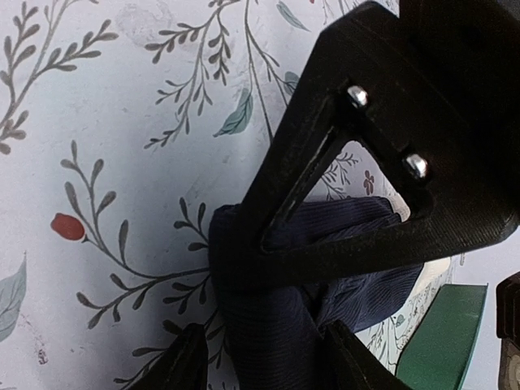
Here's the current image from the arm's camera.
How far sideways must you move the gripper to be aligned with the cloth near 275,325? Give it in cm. About 0.3 centimetres right.
